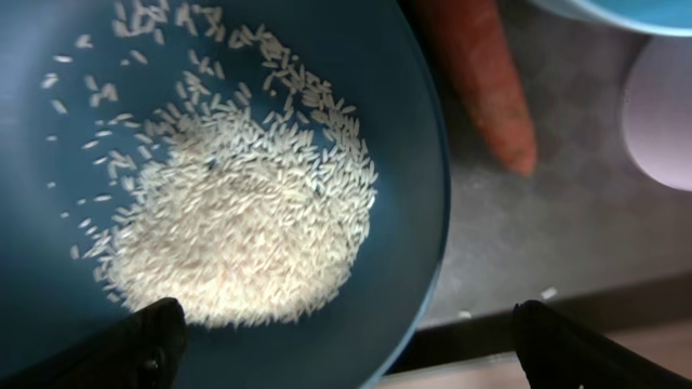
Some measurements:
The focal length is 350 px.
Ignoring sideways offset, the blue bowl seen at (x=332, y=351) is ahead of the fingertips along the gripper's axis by 0.032 meters.
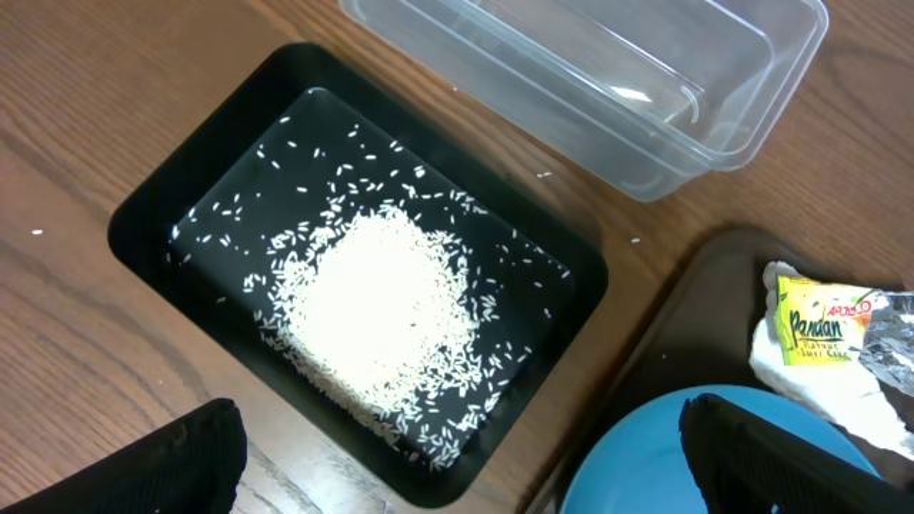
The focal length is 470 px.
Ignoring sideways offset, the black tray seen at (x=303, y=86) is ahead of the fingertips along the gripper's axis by 0.291 meters.
